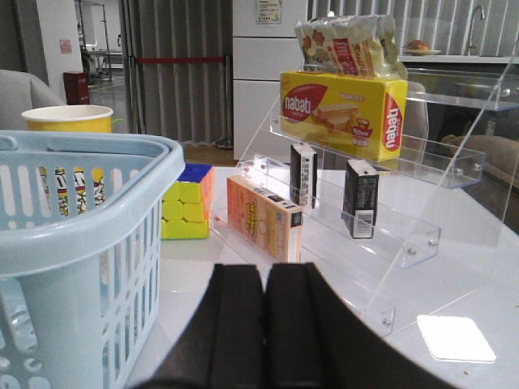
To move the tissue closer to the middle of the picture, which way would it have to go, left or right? left
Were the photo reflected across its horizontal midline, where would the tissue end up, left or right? right
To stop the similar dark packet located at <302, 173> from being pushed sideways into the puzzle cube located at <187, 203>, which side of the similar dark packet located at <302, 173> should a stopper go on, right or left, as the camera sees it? left
